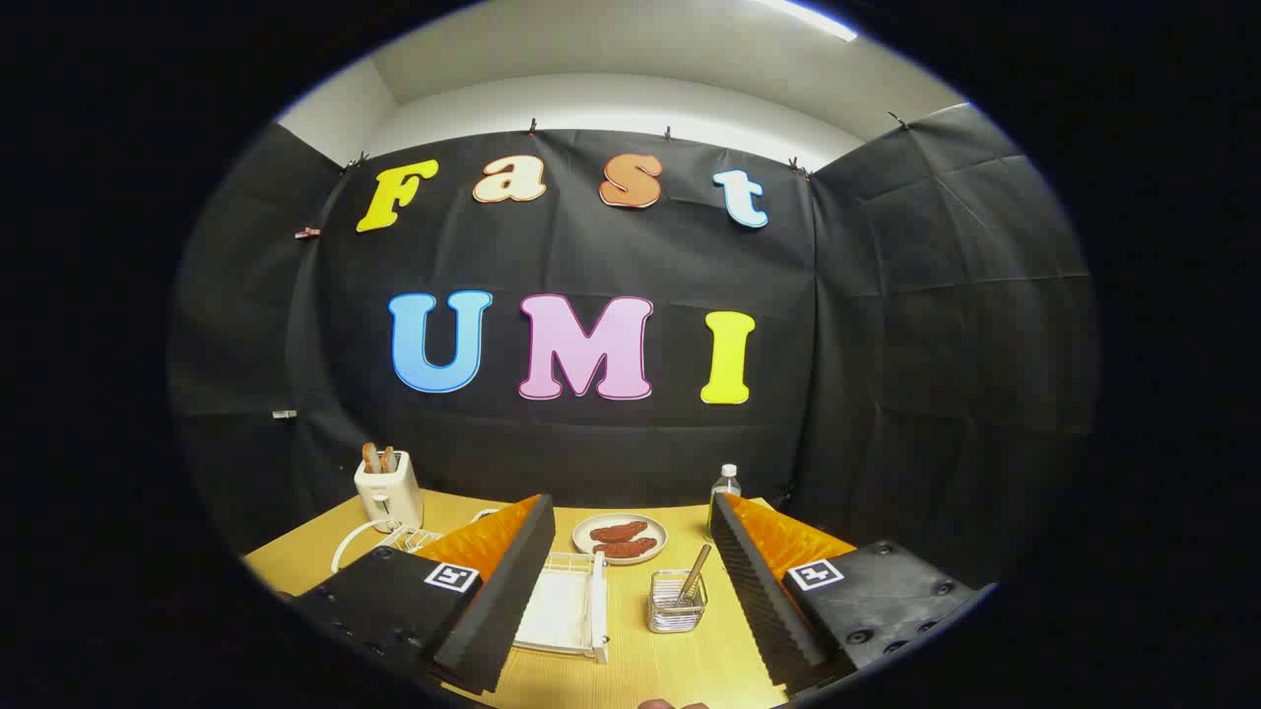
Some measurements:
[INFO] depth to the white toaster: 46.2 cm
